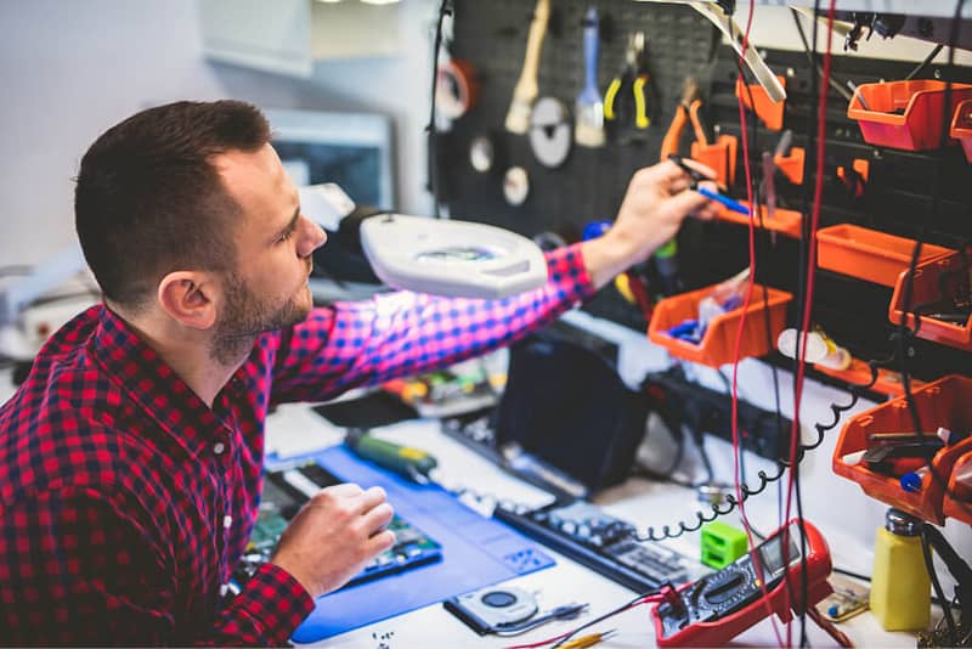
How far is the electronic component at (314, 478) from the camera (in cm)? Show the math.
Edges: (243, 555), (442, 555)
Actual size parallel to the image plane ≈ 29.6 cm
Size in pixels = 442 - 243 = 199 px
Focal length ≈ 1120 px
Distance from the camera = focal length * actual size / size in pixels = 1120 * 29.6 / 199 = 166.6 cm
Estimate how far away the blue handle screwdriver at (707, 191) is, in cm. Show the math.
Edges: (668, 157), (747, 215)
Actual size parallel to the image plane ≈ 13.7 cm
Size in pixels = sqrt((747 - 668)^2 + (215 - 157)^2) = 98 px
Distance from the camera = focal length * actual size / size in pixels = 1120 * 13.7 / 98 = 156.6 cm
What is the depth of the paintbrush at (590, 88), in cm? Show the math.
Edges: (590, 7), (589, 147)
Actual size parallel to the image plane ≈ 24.1 cm
Size in pixels = sqrt((590 - 589)^2 + (147 - 7)^2) = 140 px
Distance from the camera = focal length * actual size / size in pixels = 1120 * 24.1 / 140 = 192.8 cm
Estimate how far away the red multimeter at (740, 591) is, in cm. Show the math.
Edges: (657, 648), (829, 548)
Actual size parallel to the image plane ≈ 24.1 cm
Size in pixels = sqrt((829 - 657)^2 + (648 - 548)^2) = 199 px
Distance from the camera = focal length * actual size / size in pixels = 1120 * 24.1 / 199 = 135.6 cm
